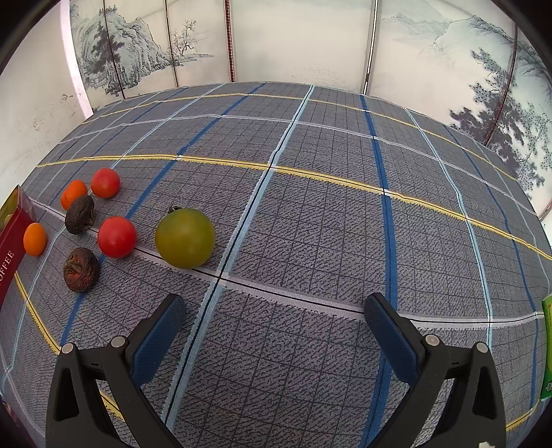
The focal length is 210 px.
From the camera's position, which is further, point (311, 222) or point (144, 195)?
point (144, 195)

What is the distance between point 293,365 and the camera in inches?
3.64

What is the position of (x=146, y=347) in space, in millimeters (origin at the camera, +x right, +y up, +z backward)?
(-50, -44, -63)

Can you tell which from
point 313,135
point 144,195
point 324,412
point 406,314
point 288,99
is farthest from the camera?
point 288,99

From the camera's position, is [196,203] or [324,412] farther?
[196,203]

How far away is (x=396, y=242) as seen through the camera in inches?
5.32

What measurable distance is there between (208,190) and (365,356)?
0.16 meters

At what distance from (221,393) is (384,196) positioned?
183 mm

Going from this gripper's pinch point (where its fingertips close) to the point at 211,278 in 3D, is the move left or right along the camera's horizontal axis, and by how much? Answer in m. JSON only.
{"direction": "left", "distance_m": 0.039}

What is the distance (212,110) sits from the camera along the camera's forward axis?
11.03 inches

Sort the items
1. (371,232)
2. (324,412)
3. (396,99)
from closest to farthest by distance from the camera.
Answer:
1. (324,412)
2. (371,232)
3. (396,99)

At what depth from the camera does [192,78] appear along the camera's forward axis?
76.3 cm

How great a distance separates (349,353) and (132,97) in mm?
801

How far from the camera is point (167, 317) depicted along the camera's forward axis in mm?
86

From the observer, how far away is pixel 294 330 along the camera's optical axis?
0.10 metres

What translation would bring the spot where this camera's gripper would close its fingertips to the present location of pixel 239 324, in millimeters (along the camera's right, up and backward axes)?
(-20, -12, 24)

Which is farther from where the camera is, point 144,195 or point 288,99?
point 288,99

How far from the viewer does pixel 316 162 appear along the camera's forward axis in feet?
0.62

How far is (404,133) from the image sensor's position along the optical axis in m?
0.25

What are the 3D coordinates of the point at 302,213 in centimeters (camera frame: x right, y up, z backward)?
(1.9, 1.5, -15.1)

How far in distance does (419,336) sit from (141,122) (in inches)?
17.64

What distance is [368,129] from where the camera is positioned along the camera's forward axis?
0.799ft

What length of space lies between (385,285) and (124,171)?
27.7 centimetres

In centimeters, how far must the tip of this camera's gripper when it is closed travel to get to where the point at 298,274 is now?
1.9

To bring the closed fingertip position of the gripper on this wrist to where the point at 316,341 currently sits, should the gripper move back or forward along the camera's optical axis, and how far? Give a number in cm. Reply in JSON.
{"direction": "back", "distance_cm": 3.0}

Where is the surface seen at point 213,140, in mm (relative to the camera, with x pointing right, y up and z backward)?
(-70, 108, -218)

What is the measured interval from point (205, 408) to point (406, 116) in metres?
0.48
